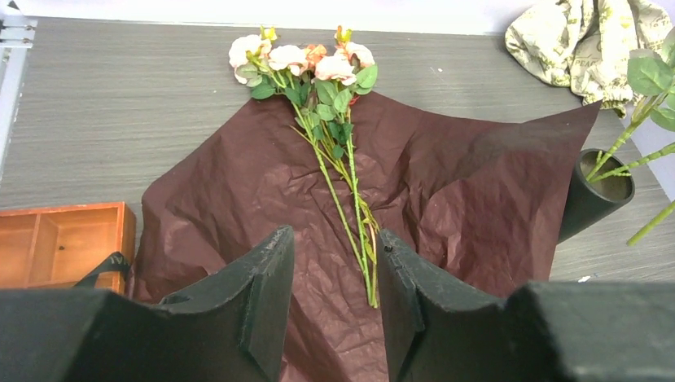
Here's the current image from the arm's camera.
### Relative to the camera, is pixel column 608, row 107 farther off than pixel column 356, row 186? Return a boolean.
true

### From the camera's point of view, which is nearer: pixel column 460, row 114 or pixel column 86, row 259?
pixel column 86, row 259

### Pixel column 120, row 53 or pixel column 466, row 256: which one is farther away from the camera?
pixel column 120, row 53

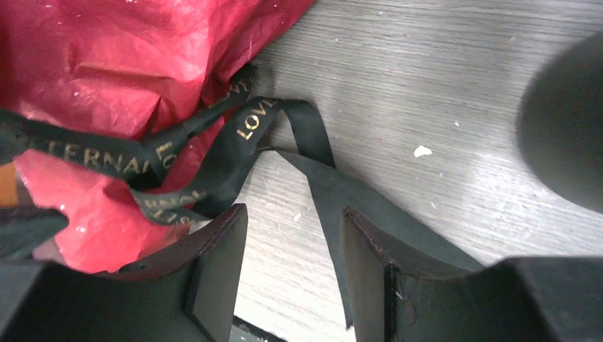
### Relative to the camera, is pixel column 345, row 127 farther off than pixel column 296, row 307? Return a boolean.
false

### From the camera's point of view, which is nearer: pixel column 227, row 212 or pixel column 167, row 117?
pixel column 227, row 212

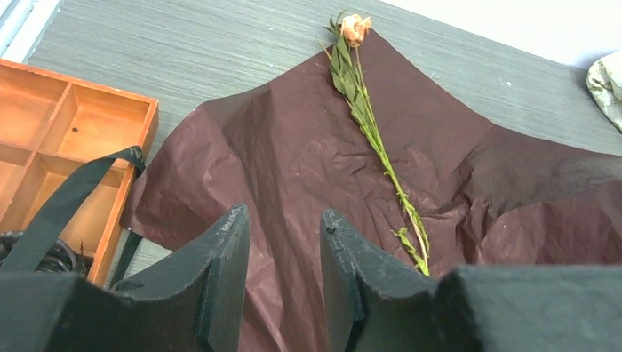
### Relative to the camera, is pixel column 75, row 9 farther off than pixel column 618, row 95? Return a boolean.
false

### From the camera's point of view, which is nearer: pixel column 187, row 8 or pixel column 51, row 60?
pixel column 51, row 60

